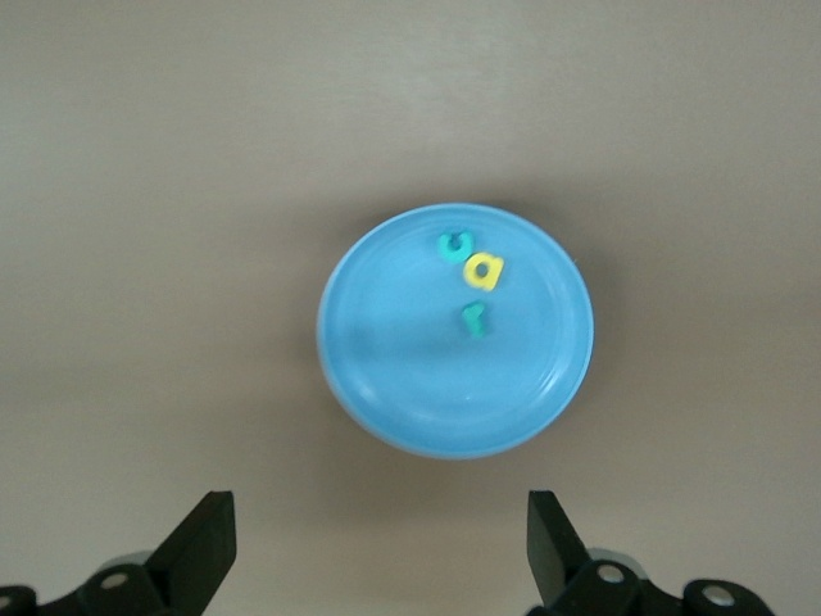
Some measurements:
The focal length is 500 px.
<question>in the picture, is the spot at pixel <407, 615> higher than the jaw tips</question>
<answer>no</answer>
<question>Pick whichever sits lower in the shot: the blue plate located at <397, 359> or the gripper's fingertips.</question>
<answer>the gripper's fingertips</answer>
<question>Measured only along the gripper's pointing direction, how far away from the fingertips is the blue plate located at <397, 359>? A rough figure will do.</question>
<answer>about 0.22 meters</answer>
